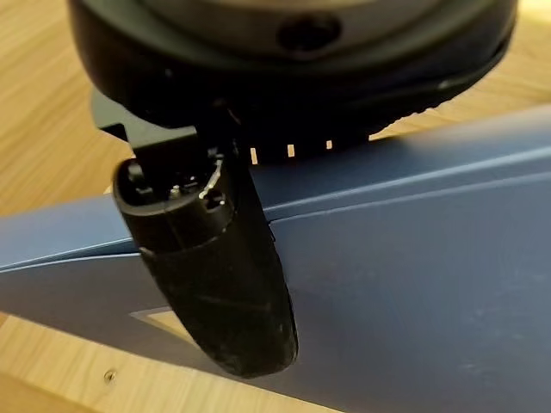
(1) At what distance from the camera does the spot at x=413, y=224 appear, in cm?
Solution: Somewhere near 8 centimeters.
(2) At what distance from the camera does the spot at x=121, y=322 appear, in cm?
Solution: Somewhere near 11 centimeters.
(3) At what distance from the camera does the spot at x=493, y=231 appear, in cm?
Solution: Somewhere near 8 centimeters.
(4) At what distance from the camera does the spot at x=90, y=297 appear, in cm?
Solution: Somewhere near 10 centimeters.
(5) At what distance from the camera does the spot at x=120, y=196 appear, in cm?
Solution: Somewhere near 6 centimeters.
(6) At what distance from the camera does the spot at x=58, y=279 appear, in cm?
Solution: Somewhere near 9 centimeters.
